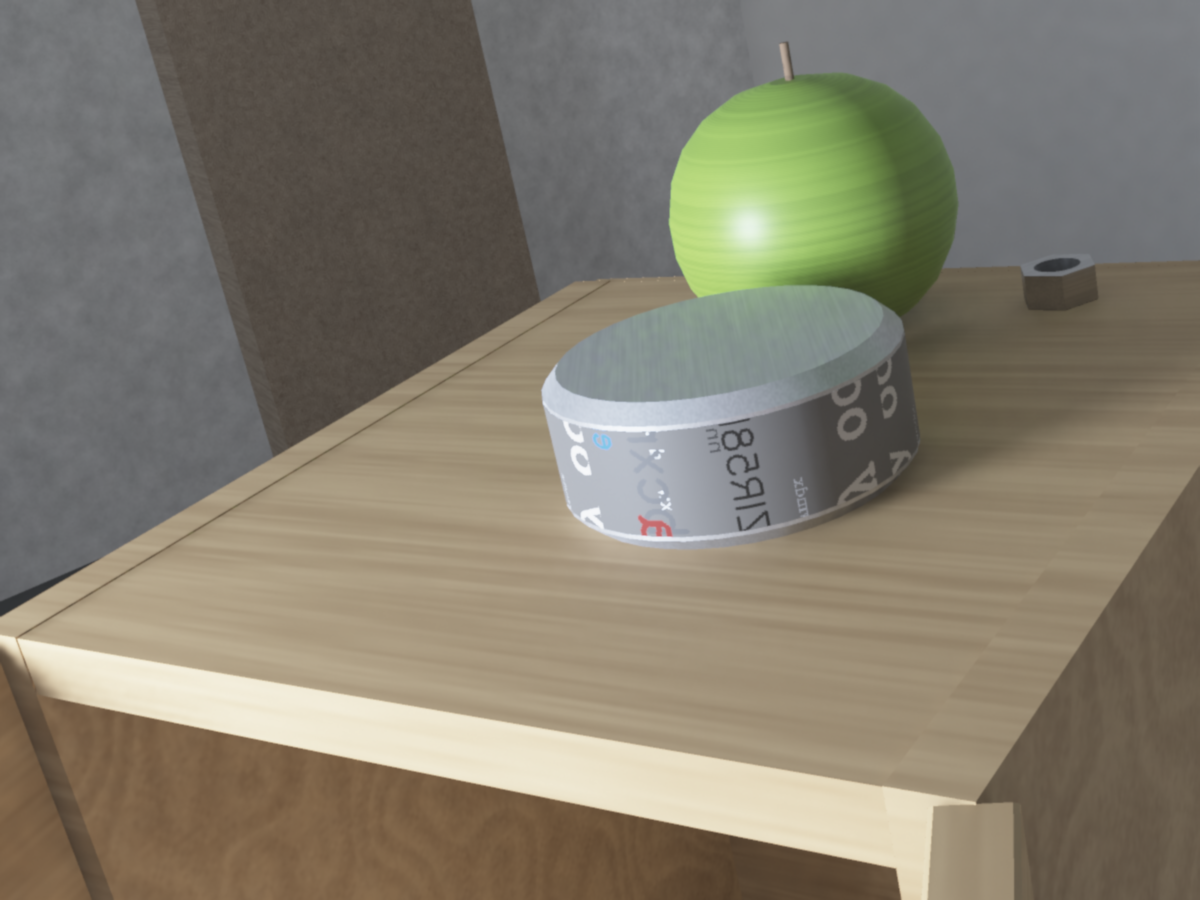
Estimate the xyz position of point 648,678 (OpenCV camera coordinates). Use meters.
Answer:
(0.009, 0.043, 0.305)

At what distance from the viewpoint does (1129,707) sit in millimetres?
307

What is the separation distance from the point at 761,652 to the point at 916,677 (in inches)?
1.28

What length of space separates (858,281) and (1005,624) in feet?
0.508

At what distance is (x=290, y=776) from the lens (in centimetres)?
46.3

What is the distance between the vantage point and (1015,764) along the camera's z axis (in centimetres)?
26.0

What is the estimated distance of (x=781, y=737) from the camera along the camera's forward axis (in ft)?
0.907

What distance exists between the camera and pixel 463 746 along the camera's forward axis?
311 millimetres

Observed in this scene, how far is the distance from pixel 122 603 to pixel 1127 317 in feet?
0.890

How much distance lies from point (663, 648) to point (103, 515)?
396.6 centimetres

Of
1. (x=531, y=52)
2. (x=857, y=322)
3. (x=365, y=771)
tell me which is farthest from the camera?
(x=531, y=52)

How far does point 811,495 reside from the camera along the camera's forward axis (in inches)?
13.59

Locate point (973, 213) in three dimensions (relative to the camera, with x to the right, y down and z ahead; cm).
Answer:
(105.8, -67.0, 458.7)

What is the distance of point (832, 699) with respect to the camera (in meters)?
0.284

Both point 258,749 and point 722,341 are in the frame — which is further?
point 258,749

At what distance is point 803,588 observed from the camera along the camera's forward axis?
326mm

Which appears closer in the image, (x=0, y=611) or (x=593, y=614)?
(x=593, y=614)
